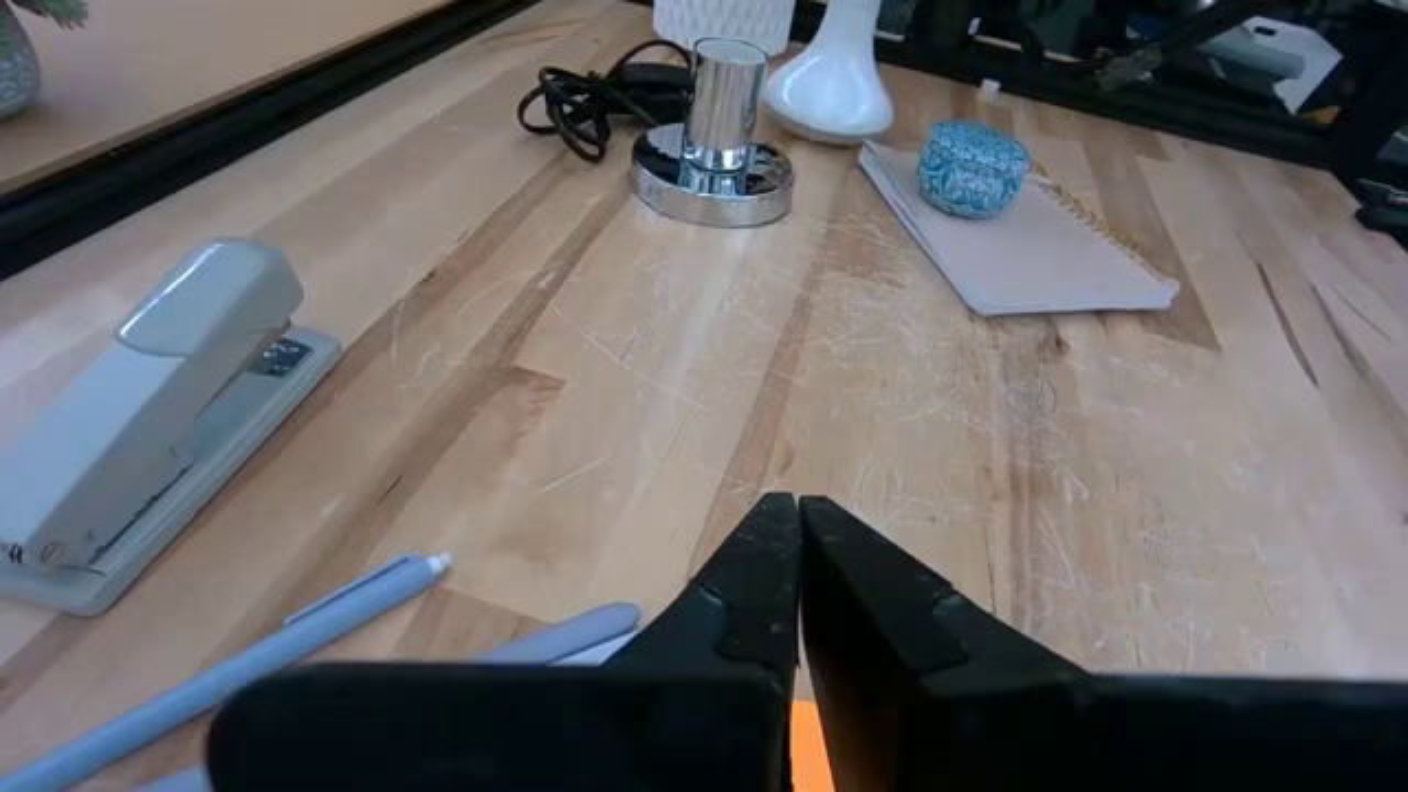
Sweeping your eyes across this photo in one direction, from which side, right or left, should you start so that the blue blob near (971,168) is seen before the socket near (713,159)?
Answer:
right
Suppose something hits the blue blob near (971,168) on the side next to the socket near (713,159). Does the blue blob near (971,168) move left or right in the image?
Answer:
right
